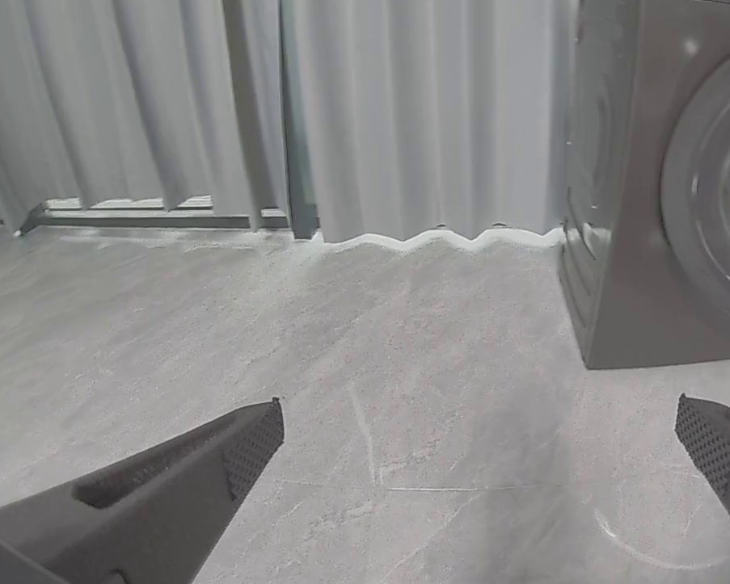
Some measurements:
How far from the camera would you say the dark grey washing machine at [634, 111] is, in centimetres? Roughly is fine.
47 cm.
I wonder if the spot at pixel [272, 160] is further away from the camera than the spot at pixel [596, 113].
Yes.
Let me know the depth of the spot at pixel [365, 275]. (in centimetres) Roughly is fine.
122 cm.
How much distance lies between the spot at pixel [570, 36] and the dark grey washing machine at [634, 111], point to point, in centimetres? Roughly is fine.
53 cm.
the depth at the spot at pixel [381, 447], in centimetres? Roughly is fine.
76 cm.
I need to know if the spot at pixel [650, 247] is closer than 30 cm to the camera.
No.
